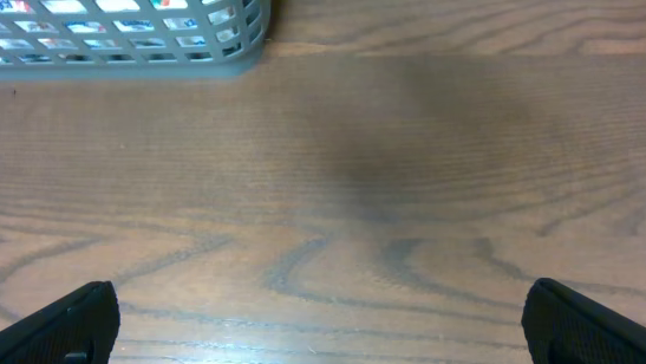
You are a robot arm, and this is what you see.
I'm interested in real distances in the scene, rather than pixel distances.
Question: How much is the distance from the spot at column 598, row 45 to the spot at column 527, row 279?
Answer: about 9.8 inches

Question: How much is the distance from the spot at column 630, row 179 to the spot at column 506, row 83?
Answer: about 5.3 inches

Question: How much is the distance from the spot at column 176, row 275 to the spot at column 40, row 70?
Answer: about 9.2 inches

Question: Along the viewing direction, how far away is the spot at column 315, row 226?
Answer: about 12.8 inches

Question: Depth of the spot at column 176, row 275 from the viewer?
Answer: about 12.4 inches

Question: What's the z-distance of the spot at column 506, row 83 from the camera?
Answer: about 14.3 inches

